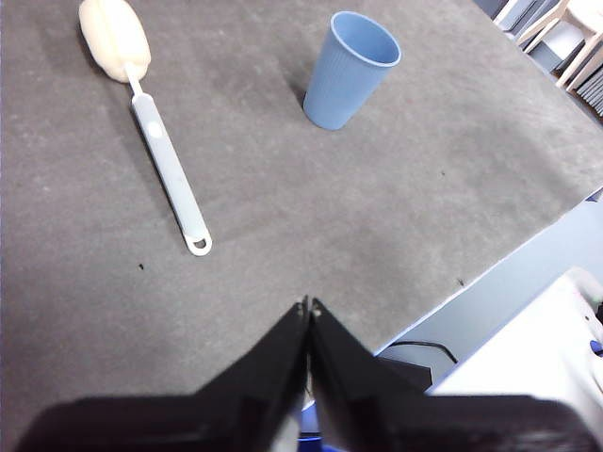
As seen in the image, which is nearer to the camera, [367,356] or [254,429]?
[254,429]

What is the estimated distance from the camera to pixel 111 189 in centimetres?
35.1

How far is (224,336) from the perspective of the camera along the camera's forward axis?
1.058ft

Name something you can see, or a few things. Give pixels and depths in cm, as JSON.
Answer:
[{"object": "cup brush", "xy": [161, 152], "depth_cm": 37.1}]

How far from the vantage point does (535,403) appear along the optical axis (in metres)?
0.056

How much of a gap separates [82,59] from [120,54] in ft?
0.155

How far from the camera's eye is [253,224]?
1.279ft

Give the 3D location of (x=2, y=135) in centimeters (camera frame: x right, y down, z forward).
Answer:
(-24.1, -7.2, 33.8)

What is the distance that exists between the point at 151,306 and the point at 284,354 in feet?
0.804

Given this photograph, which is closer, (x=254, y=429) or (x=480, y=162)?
(x=254, y=429)

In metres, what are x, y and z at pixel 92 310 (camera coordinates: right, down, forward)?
(-0.148, 0.057, 0.295)

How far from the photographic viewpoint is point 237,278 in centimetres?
35.4

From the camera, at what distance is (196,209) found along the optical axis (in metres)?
0.358

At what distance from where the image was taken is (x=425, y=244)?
469 millimetres

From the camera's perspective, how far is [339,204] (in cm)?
44.9

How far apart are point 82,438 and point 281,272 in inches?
12.68

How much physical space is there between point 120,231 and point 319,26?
1.472 feet

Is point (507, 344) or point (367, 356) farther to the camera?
point (507, 344)
